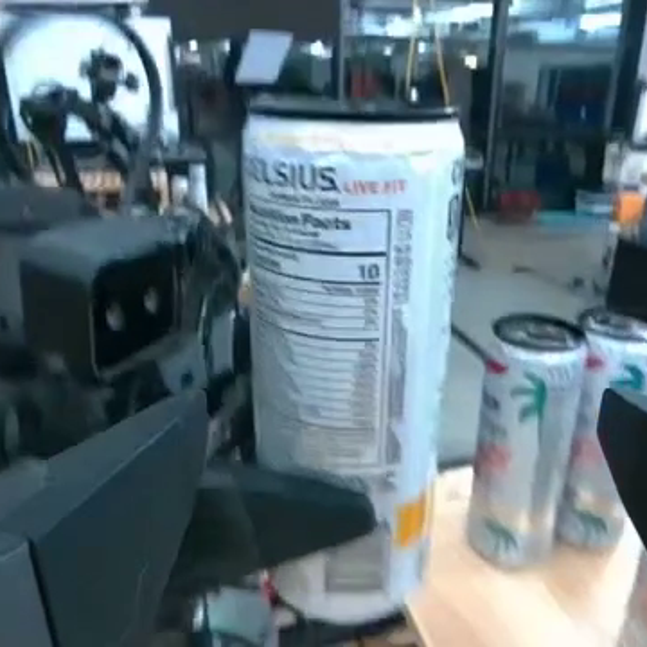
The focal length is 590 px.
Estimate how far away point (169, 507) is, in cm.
9.0
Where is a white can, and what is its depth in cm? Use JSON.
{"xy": [354, 171], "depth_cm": 12.1}
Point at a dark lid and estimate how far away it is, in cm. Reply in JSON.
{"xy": [527, 331], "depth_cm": 34.1}
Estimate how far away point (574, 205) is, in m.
5.184
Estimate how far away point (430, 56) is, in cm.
453.4
